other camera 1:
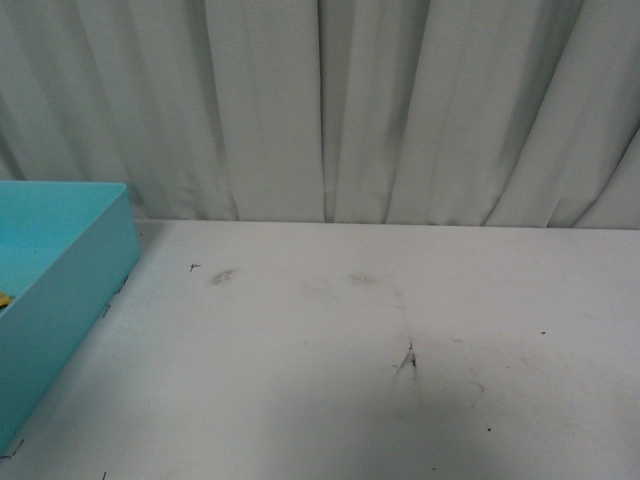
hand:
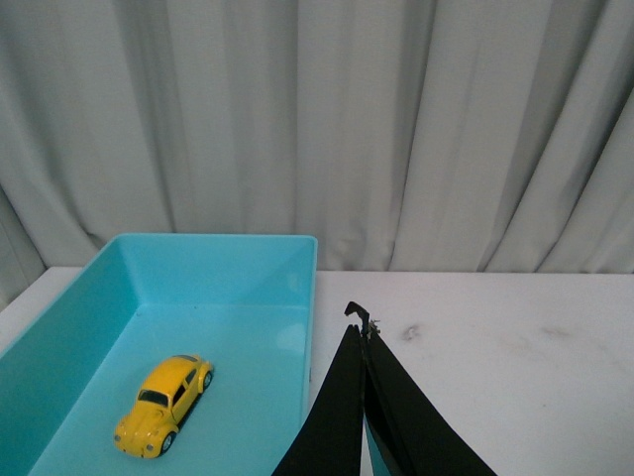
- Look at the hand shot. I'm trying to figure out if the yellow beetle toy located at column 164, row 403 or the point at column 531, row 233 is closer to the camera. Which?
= yellow beetle toy located at column 164, row 403
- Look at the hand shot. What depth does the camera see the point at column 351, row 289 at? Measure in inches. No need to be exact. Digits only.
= 22
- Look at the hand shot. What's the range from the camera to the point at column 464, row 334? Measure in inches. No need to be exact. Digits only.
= 19
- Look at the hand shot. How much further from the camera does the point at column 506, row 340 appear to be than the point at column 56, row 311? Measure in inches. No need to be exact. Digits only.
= 4
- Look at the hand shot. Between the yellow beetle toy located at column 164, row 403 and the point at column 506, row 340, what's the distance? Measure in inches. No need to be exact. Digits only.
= 15
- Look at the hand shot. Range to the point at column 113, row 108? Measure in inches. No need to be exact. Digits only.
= 17
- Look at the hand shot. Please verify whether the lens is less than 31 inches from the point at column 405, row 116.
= Yes.
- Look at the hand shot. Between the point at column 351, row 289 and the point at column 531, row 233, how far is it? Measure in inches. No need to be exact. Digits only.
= 10
